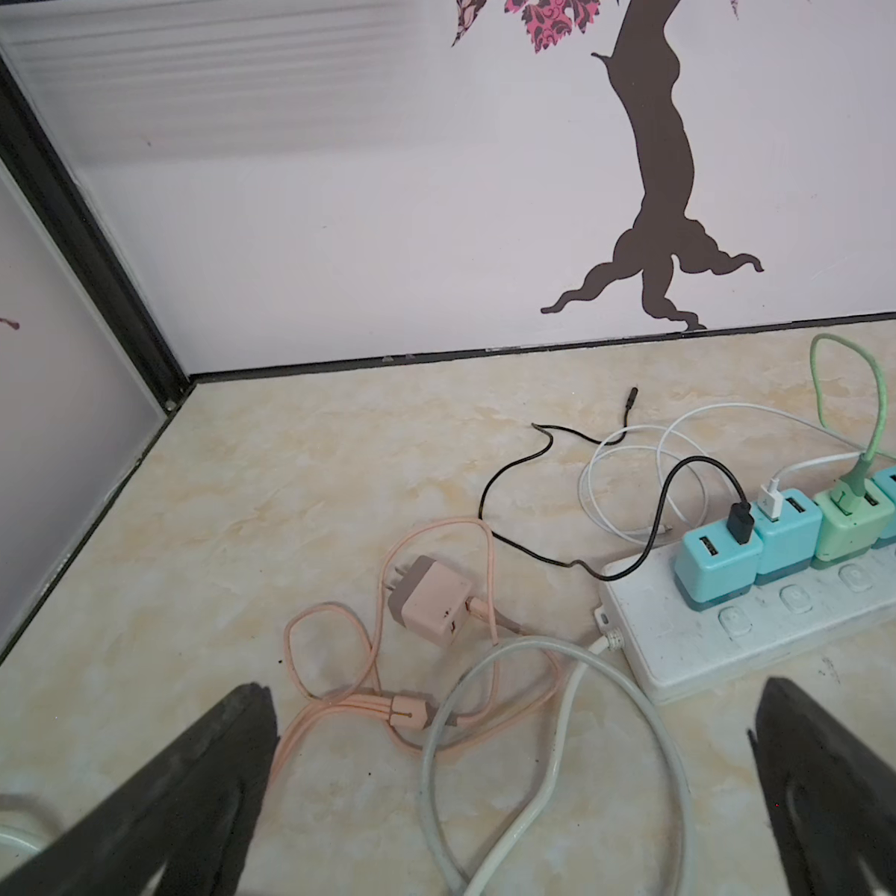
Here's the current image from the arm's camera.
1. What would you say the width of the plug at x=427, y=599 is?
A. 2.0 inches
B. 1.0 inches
A.
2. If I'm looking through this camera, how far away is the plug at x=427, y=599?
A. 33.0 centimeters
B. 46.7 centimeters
A.
